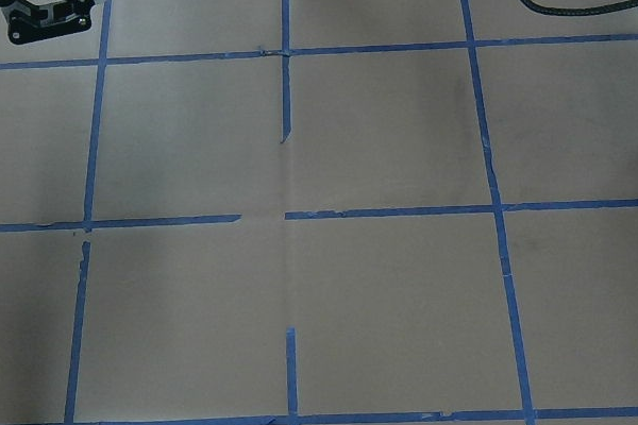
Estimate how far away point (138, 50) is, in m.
0.995
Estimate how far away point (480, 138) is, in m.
0.912
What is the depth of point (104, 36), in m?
1.008
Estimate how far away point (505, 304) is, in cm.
82.8
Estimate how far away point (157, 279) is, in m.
0.862
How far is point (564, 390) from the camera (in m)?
0.783
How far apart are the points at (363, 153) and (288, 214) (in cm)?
12.1
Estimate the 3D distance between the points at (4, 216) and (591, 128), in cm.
72.5
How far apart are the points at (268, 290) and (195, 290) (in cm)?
8.5
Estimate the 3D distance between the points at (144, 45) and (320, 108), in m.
0.258
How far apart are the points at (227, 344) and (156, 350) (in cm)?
7.9
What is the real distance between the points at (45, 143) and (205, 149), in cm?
20.7
